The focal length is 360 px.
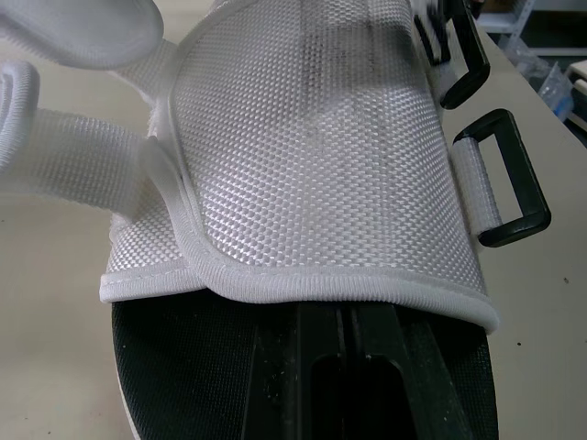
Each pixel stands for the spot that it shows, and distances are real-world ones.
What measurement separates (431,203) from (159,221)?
0.072 m

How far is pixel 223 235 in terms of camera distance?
0.090m

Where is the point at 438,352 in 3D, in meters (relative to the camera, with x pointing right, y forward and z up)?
(0.026, 0.065, -0.024)

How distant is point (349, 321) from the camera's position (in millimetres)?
65

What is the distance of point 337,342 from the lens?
0.061 metres

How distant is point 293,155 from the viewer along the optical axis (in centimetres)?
8.6

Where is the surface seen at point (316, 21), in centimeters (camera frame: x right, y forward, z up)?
(0.6, 10.3, 5.7)

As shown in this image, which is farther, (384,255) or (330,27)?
(330,27)

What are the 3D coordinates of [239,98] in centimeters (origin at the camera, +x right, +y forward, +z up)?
(-1.5, 9.9, 3.4)

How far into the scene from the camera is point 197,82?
0.109 m

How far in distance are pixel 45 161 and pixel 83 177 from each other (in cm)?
1.0

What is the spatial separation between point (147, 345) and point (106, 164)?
0.051 meters

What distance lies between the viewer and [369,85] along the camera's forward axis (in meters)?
0.096

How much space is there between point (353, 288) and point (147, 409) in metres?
0.068

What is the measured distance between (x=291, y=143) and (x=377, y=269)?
37mm

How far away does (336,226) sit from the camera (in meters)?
0.074

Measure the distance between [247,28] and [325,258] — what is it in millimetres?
79

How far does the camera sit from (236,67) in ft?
0.343

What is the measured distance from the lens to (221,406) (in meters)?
0.093
